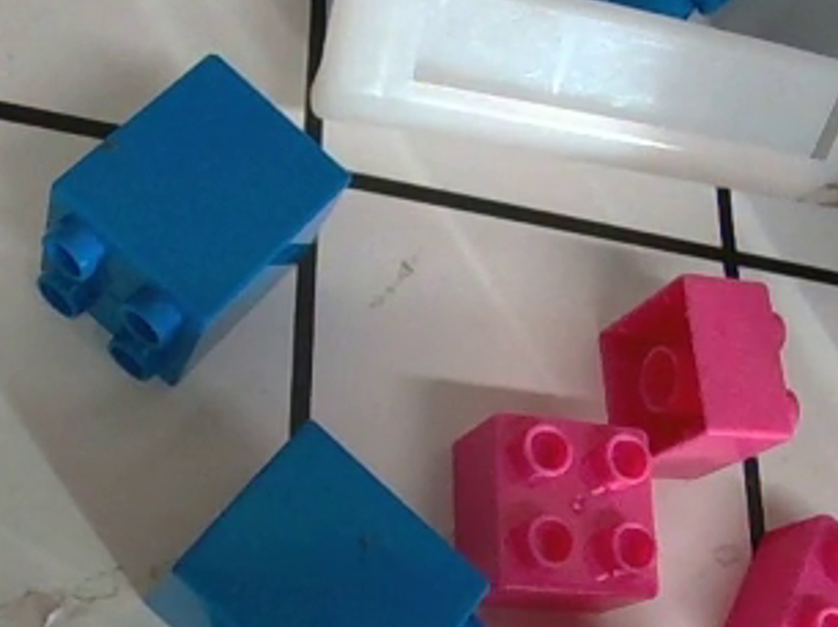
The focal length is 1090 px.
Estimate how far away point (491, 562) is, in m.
0.19
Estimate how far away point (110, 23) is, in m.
0.21
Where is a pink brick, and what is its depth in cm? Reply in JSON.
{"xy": [560, 516], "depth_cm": 19.0}
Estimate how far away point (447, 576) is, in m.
0.17
